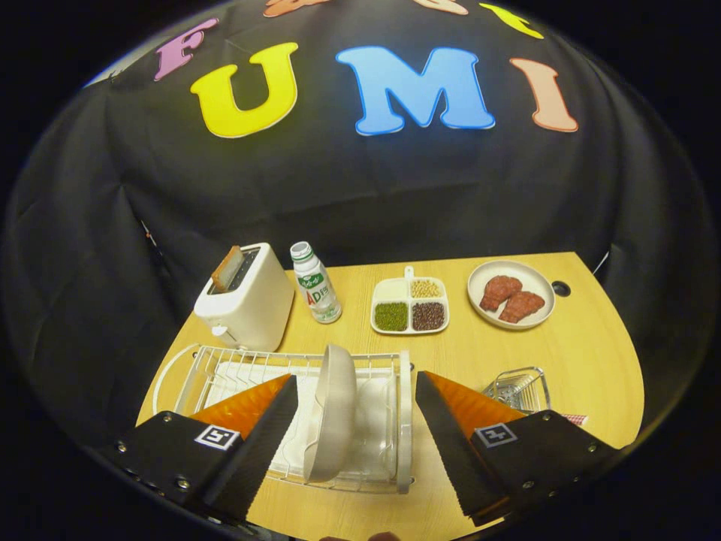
1. Estimate how far from the lens the wooden table @ x=474, y=352 is.
A) 39.0 cm B) 186.6 cm C) 110.7 cm D) 65.7 cm
A) 39.0 cm
2. How far is the small bottle @ x=315, y=283 from where the picture was taken?
A) 43.4 cm B) 122.4 cm C) 72.9 cm
A) 43.4 cm
3. Figure out whether the spot at pixel x=321, y=337 or the white toaster @ x=245, y=297 is nearer the camera.
A) the white toaster @ x=245, y=297 B) the spot at pixel x=321, y=337
A) the white toaster @ x=245, y=297
4. For this photo, is the spot at pixel x=230, y=300 or the spot at pixel x=314, y=214 closer to the camera?
A) the spot at pixel x=230, y=300 B) the spot at pixel x=314, y=214
A) the spot at pixel x=230, y=300
5. whether the spot at pixel x=248, y=261 is farther from the viewer than the spot at pixel x=353, y=207
A) Yes B) No
B) No
6. i need the depth for the spot at pixel x=400, y=347
A) 43.1 cm B) 28.7 cm
A) 43.1 cm
